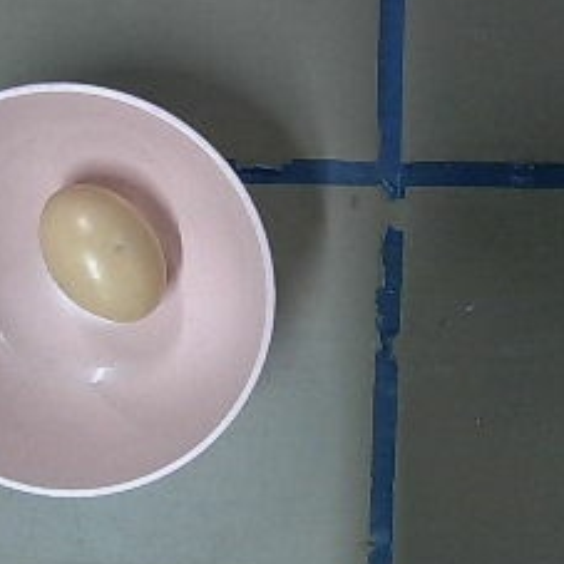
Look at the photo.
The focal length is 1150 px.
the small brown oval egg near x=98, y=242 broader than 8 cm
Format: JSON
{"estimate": false}
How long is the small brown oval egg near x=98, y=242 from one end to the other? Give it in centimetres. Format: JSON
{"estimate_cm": 5.8}
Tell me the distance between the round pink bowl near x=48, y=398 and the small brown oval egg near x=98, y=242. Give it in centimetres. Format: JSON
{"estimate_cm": 7.4}
